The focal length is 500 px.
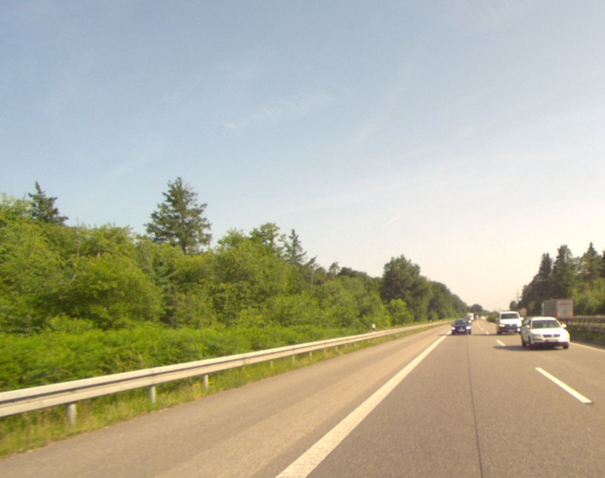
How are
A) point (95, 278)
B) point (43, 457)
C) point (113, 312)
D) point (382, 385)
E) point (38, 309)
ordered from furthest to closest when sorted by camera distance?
1. point (38, 309)
2. point (95, 278)
3. point (113, 312)
4. point (382, 385)
5. point (43, 457)

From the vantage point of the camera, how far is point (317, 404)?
1013 centimetres

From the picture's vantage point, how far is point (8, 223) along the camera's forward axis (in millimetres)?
57432

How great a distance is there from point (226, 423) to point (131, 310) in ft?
84.8

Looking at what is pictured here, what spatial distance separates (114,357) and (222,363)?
3976mm

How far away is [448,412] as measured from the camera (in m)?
8.07

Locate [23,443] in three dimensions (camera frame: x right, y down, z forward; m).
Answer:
(-3.49, 2.78, 7.69)

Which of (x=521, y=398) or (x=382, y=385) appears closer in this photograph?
(x=521, y=398)

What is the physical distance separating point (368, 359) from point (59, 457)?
14.3 meters

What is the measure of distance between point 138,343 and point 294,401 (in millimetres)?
3857

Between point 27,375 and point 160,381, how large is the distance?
2.16m

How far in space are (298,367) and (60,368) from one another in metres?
8.83

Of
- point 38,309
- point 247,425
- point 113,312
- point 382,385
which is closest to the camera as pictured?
point 247,425

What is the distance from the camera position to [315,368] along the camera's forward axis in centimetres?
1782

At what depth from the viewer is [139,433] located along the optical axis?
28.7ft

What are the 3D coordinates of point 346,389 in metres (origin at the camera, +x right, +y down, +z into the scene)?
(1.08, 3.65, 12.01)

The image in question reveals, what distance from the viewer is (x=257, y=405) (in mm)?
10550

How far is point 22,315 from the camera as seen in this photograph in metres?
37.3

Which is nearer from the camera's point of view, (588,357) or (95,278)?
(588,357)

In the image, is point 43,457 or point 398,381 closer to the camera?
point 43,457

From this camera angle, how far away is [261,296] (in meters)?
50.3

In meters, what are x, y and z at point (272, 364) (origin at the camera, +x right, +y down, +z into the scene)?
(-0.80, 3.90, 15.92)

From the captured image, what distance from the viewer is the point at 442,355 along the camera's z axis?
2026cm
